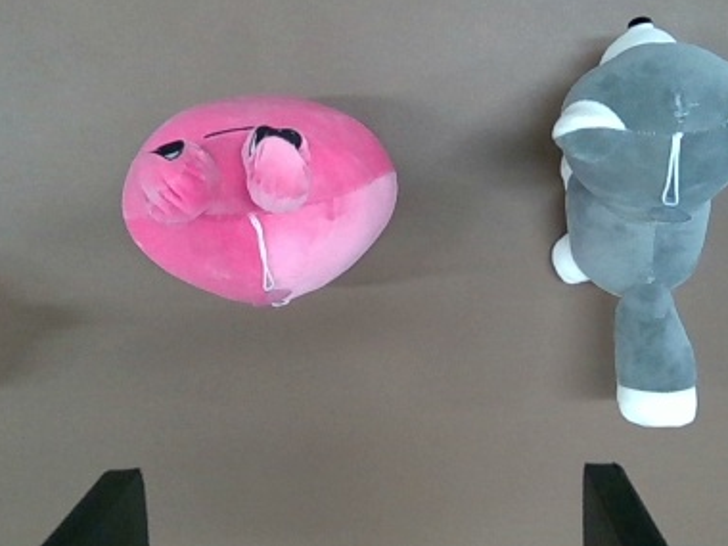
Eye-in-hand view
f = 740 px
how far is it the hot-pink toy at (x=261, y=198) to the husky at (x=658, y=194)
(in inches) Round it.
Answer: Approx. 9 in.
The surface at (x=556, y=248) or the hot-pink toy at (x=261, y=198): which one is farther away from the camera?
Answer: The surface at (x=556, y=248).
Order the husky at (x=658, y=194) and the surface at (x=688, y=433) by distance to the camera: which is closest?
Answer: The husky at (x=658, y=194).
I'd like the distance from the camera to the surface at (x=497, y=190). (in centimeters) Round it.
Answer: Approx. 58 cm.
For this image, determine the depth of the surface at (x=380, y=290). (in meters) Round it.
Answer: Approx. 0.62 m.
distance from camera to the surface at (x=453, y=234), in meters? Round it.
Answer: Approx. 0.60 m.
